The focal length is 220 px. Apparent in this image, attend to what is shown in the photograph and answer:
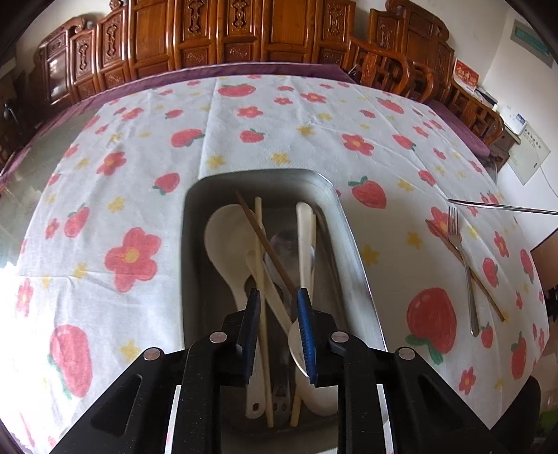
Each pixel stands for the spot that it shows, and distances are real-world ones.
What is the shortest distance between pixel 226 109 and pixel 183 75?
2.317 ft

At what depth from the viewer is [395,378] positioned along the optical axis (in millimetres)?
55

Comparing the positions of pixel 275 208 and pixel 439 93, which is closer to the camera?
pixel 275 208

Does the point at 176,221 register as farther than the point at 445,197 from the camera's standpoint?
No

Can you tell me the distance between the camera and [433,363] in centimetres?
14.7

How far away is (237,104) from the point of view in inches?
14.00

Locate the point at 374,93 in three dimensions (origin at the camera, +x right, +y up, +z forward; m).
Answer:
(0.261, 0.373, 0.488)

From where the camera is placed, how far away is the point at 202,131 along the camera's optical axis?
0.980 feet

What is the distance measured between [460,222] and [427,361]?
0.719 ft

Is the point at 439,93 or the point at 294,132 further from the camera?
the point at 439,93

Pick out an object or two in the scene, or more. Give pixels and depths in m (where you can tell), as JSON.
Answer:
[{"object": "metal fork", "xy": [462, 261], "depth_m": 0.216}, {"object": "strawberry-patterned tablecloth", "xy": [243, 115], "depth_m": 0.333}, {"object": "metal tray", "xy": [355, 255], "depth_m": 0.147}, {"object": "thin metal rod", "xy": [505, 208]}, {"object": "brown chopstick", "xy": [484, 290]}, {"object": "white plastic fork", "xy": [302, 243], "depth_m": 0.176}]

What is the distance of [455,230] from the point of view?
24.3 centimetres

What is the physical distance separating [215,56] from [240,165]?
3.311 feet

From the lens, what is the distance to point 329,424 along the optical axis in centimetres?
11.7

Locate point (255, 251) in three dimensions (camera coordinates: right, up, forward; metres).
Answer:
(-0.019, -0.020, 0.177)

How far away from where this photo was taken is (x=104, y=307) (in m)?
0.15

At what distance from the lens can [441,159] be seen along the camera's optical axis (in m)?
0.35

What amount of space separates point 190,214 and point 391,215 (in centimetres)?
21.9
